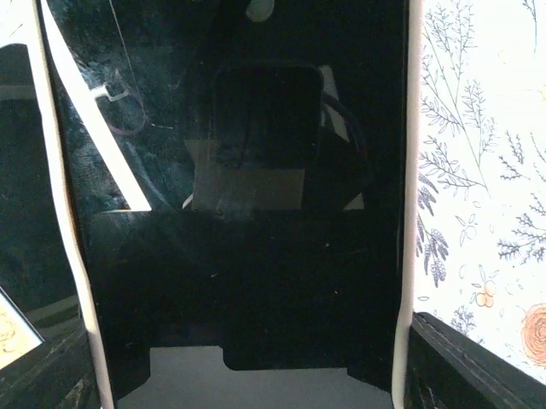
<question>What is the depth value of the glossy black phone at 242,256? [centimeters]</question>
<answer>approx. 8.1 centimeters</answer>
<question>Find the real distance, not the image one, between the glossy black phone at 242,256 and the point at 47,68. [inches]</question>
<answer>approx. 2.3 inches</answer>
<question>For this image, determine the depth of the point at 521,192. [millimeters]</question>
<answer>approx. 243 millimeters</answer>
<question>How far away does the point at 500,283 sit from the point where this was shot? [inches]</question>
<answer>approx. 9.2 inches</answer>
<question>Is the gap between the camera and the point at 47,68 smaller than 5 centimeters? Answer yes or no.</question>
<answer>no</answer>
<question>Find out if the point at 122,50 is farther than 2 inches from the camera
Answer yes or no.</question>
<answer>yes</answer>
